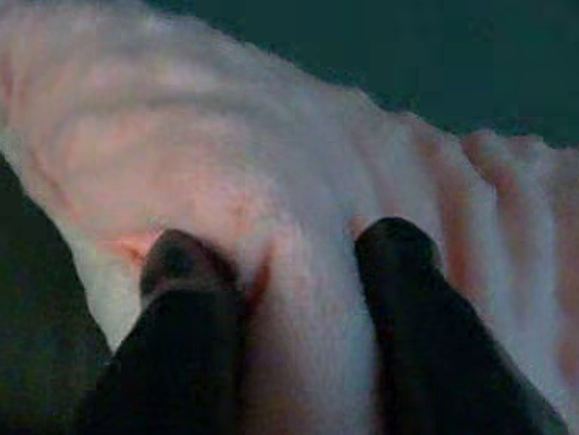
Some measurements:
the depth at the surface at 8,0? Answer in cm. 17.7 cm.
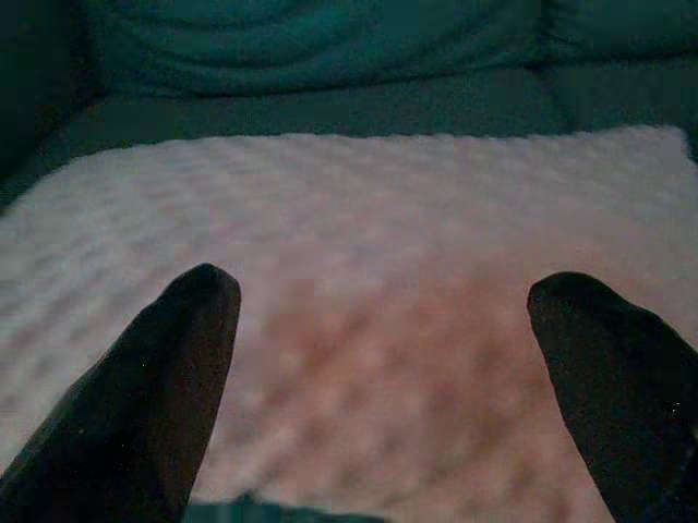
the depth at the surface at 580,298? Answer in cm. 8.6 cm.
